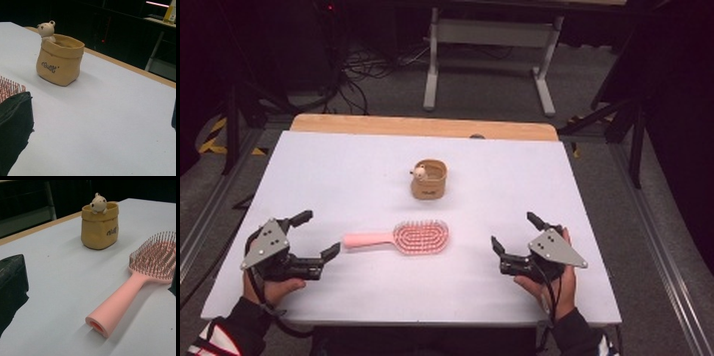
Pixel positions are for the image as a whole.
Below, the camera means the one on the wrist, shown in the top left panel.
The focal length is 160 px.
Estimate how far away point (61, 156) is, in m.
0.179
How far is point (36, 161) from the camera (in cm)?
16.9
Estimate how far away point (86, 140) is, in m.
0.205
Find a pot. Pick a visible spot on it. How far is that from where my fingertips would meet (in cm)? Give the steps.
Where the fingertips would meet: at (101, 97), depth ≈ 11.2 cm
Pot: at (58, 61), depth ≈ 27.6 cm
Forward = object depth − fingertip depth = 27.6 − 11.2 = 16.4 cm
Right of the fingertips ≈ -6.1 cm
Down from the fingertips ≈ -5.3 cm
Total distance = √(forward² + right² + down²) = √(16.4² + (-6.1)² + (-5.3)²) = 18.3 cm
